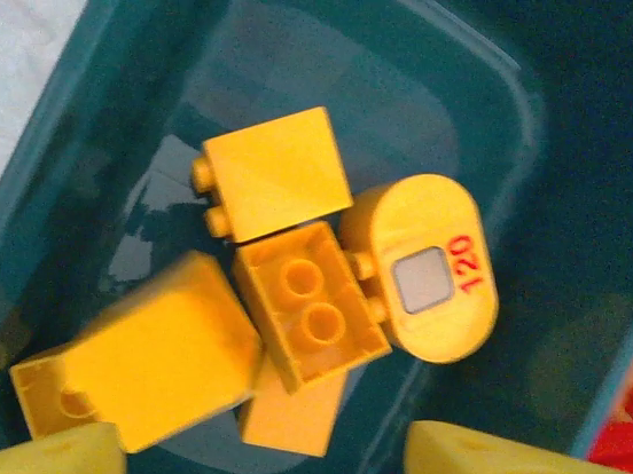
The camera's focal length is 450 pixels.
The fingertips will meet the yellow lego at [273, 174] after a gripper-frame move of 3 millimeters to the right, 41 millimeters up and 65 millimeters forward.
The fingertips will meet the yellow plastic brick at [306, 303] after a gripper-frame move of 13 millimeters to the right, 5 millimeters up and 50 millimeters forward.
